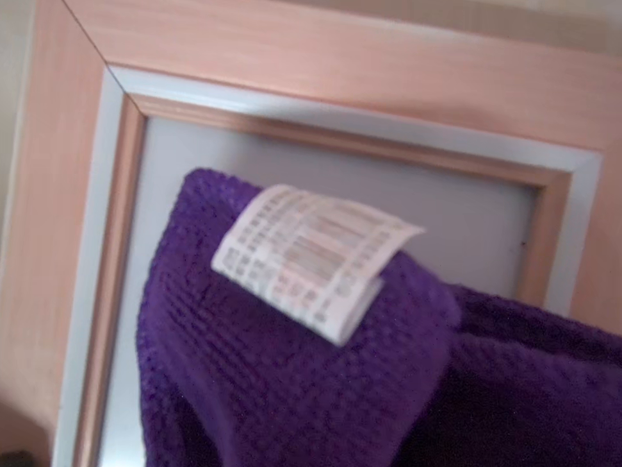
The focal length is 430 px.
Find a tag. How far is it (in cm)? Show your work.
Location: (307, 248)
Edge pixels: (247, 205), (379, 287)
Span in the image = sqrt((379 - 247)^2 + (287 - 205)^2) = 155 px
True span: about 2.7 cm
Depth = focal length * true span / span in the image = 430 * 2.7 / 155 = 7.5 cm
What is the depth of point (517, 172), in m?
0.103
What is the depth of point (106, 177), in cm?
10.7
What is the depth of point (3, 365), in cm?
11.0
